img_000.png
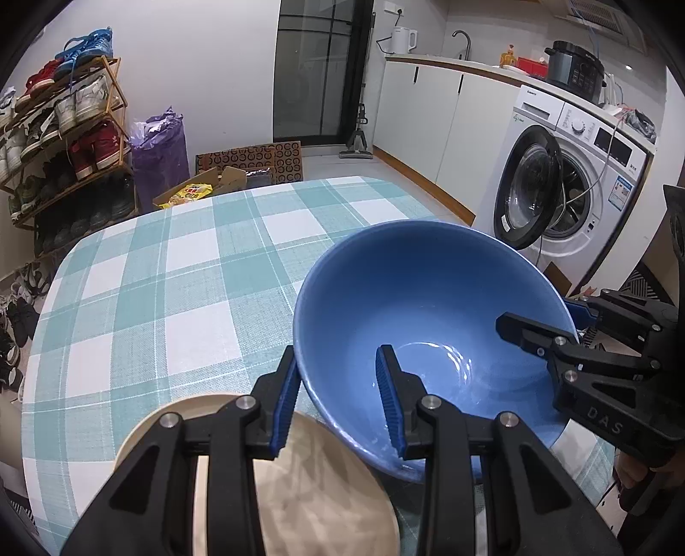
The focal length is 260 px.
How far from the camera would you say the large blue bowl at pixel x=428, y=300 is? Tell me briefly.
Maybe 19.9 cm.
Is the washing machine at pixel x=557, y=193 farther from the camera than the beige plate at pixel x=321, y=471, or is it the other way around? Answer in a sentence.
That's the washing machine.
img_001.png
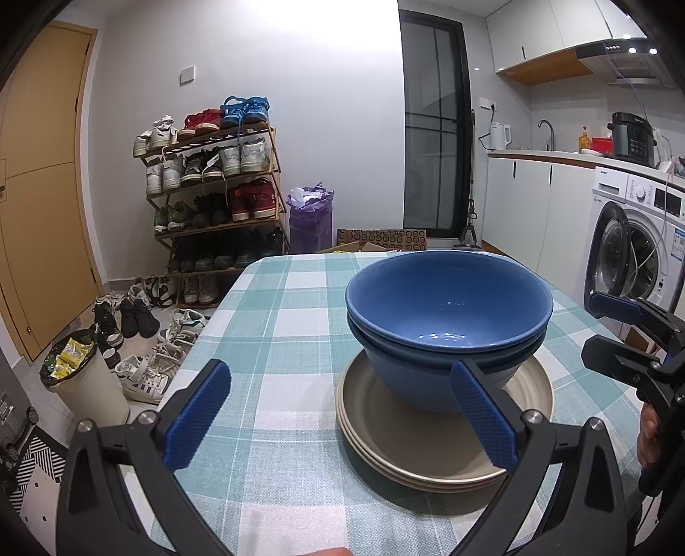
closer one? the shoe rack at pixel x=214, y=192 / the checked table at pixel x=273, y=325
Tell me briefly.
The checked table, by the look of it.
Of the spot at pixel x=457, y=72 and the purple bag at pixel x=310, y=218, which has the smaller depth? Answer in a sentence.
The purple bag at pixel x=310, y=218 is in front.
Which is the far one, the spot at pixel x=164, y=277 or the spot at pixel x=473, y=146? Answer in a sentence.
The spot at pixel x=473, y=146 is the more distant one.
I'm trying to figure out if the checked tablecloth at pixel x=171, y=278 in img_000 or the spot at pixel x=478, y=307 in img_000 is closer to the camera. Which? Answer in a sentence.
It's the spot at pixel x=478, y=307 in img_000.
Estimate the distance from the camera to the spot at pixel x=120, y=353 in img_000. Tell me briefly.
Close to 19.5 cm.
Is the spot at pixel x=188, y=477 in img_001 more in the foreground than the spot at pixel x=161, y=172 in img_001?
Yes.
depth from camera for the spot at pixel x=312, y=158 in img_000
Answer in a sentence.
The depth is 181.5 cm.
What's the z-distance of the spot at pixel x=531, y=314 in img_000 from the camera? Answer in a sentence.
The depth is 14.9 cm.
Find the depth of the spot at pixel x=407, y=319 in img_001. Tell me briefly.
Depth: 25.9 cm.
